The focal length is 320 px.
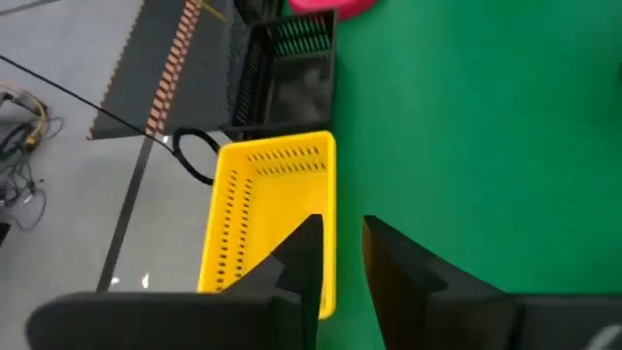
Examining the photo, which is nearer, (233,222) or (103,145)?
(233,222)

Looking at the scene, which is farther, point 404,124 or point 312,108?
point 312,108

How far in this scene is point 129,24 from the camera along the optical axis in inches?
84.61

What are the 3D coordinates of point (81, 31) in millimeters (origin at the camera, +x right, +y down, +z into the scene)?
(-1715, -1082, 2298)

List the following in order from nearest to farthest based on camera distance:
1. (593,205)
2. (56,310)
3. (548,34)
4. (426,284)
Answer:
(56,310) < (426,284) < (593,205) < (548,34)

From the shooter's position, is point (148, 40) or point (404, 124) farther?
point (148, 40)

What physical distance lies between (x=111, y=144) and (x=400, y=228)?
1.863 m

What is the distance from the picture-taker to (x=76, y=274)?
1418mm

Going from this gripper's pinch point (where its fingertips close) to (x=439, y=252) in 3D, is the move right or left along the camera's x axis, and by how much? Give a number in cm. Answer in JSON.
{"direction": "right", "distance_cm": 10.0}

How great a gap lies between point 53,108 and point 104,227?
108.9cm

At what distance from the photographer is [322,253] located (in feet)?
0.286

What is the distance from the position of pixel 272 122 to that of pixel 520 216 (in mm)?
272

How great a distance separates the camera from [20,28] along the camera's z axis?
2.563 m

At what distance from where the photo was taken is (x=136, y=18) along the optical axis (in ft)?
7.055

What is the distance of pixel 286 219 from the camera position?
1.058 feet

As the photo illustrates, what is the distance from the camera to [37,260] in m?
1.524

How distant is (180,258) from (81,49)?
188.0 cm

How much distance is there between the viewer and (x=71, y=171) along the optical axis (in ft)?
5.611

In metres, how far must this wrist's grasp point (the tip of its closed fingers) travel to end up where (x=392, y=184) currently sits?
0.212

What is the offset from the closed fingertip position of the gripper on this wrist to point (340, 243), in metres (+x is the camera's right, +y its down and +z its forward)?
(0.016, 0.043, 0.192)

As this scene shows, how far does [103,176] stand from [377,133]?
173.3cm

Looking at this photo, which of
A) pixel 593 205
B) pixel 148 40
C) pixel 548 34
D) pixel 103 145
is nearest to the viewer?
pixel 593 205

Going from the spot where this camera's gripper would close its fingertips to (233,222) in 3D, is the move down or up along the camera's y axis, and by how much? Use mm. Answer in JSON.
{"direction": "down", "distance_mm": 23}

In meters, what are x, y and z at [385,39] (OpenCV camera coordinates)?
(0.088, -0.171, 0.387)

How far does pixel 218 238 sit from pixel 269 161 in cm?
9.4

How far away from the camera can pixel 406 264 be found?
7.0cm

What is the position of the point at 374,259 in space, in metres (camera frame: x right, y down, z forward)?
(0.017, 0.023, 0.090)
